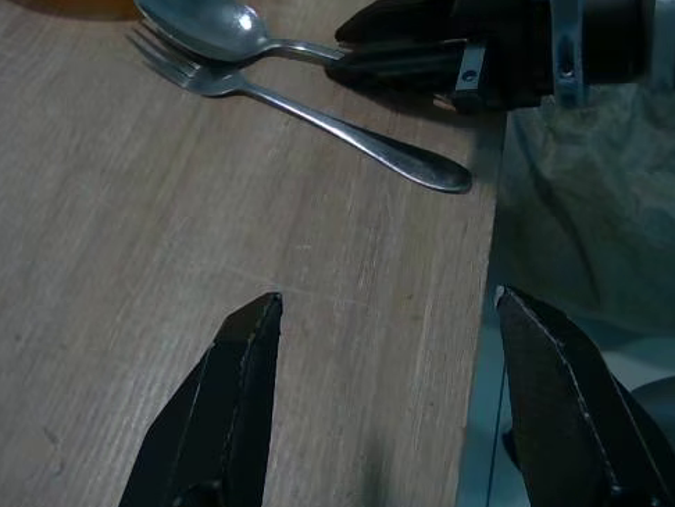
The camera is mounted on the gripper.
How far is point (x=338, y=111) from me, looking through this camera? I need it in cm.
Its depth is about 25.0 cm.
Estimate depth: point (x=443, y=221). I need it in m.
About 0.227 m.
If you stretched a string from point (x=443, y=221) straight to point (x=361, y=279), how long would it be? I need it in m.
They're about 0.042 m apart.
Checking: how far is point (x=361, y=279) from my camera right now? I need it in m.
0.214 m from the camera.
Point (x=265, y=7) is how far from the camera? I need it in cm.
Estimated at 28.1 cm.
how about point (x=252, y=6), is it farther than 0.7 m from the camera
no
